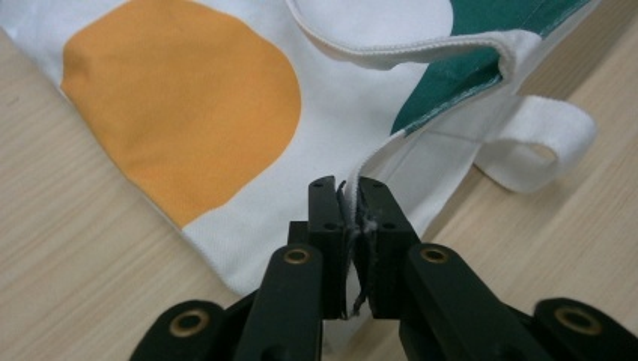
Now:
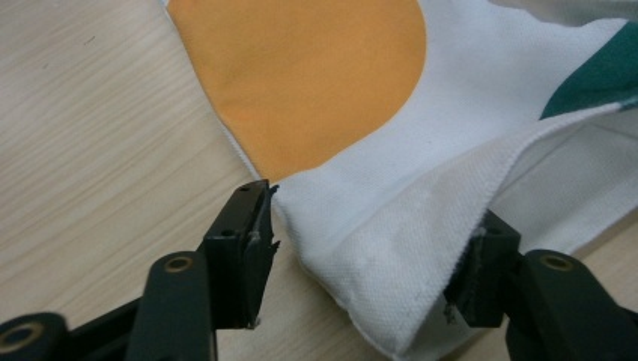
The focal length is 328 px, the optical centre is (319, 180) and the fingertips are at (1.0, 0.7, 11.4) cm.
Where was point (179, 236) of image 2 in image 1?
[119, 285]
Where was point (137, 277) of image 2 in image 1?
[77, 331]
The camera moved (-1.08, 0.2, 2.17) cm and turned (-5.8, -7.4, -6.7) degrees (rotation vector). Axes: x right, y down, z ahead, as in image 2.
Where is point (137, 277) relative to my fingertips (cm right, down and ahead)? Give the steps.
Same point in image 1: (77, 331)
Lens distortion: too large to triangulate
Depth by eye ≈ 13.9 cm
Right of the camera = (x - centre x) · depth / focal length = (137 - 319) · 13.9 / 328 = -7.7 cm
Down from the camera = (y - centre y) · depth / focal length = (277 - 180) · 13.9 / 328 = 4.1 cm
Offset = (right, down, depth) - fingertips = (-7.7, 4.1, 13.9) - (1.0, 0.7, 11.4) = (-8.7, 3.4, 2.5) cm
Between the fingers? no
